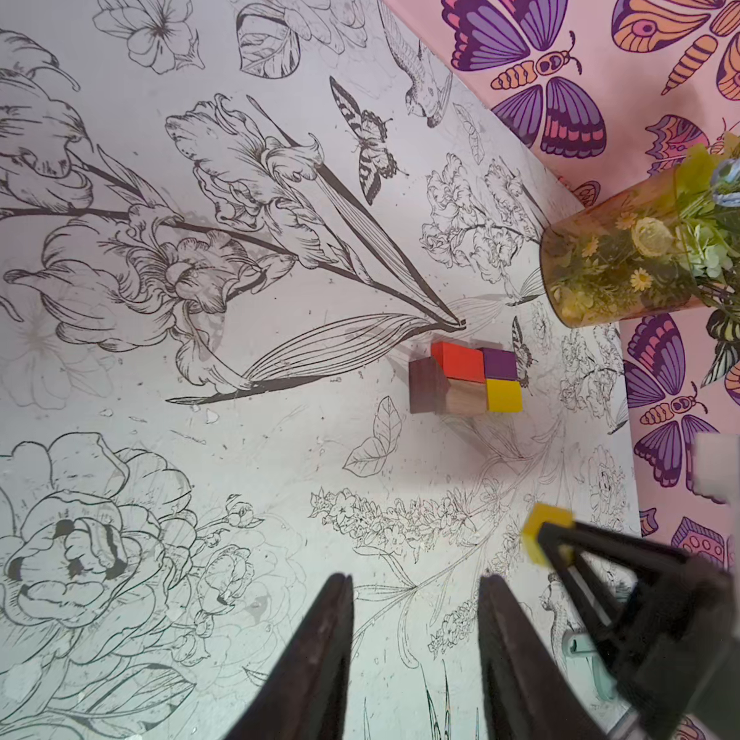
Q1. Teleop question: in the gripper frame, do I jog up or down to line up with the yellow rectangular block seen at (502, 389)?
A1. down

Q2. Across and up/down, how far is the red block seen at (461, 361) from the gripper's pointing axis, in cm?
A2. 3.8 centimetres right, 8.3 centimetres down

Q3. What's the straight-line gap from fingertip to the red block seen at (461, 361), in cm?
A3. 29.4 centimetres

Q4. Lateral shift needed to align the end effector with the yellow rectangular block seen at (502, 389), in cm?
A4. 8.5 centimetres right

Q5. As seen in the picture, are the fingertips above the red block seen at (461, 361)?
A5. no

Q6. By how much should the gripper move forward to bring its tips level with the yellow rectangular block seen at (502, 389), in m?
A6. 0.305 metres

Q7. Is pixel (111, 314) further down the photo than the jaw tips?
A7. no

